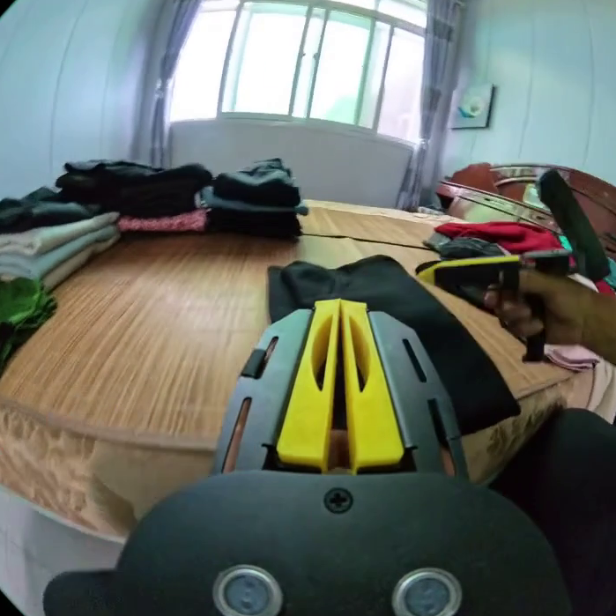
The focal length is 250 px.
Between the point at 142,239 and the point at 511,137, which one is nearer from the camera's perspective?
the point at 142,239

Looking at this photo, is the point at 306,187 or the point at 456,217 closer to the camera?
the point at 456,217

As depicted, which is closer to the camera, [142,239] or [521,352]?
[521,352]

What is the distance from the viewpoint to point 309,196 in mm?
2798

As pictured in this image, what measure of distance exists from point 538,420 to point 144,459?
669mm

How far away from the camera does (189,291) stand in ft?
1.860

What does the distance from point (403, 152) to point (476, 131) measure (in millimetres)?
962

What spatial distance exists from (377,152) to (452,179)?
3.172 feet

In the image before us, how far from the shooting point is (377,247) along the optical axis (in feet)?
3.362

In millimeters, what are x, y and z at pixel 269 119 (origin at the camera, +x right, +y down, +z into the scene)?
(-501, -2132, 2355)

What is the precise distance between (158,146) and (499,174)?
359.9 cm

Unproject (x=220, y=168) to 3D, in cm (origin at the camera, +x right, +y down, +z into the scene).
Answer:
(-103.8, -158.0, 253.1)

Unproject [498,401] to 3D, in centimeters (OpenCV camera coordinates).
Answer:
(27.2, 13.8, 27.6)

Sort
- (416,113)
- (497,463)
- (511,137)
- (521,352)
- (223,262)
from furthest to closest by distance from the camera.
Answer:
(416,113), (511,137), (223,262), (521,352), (497,463)

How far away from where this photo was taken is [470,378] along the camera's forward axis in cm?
30.6

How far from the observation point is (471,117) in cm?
190.0

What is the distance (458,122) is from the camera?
2119 mm

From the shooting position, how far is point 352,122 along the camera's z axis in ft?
8.227

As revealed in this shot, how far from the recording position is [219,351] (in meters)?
0.407

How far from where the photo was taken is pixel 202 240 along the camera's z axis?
889mm

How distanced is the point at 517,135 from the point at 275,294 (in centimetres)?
269.3

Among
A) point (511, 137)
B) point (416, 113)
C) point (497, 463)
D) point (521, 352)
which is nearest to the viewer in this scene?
point (497, 463)

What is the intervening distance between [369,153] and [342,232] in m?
2.187
